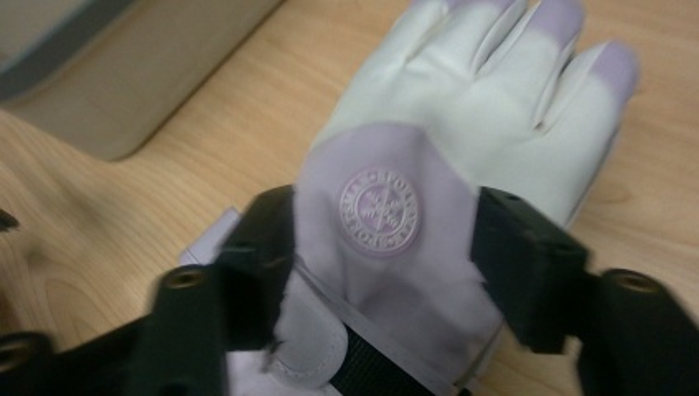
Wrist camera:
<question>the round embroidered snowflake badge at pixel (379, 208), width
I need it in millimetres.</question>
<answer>About 25 millimetres.</answer>
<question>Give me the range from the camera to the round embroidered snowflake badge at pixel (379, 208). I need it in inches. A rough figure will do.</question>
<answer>About 5 inches from the camera.</answer>
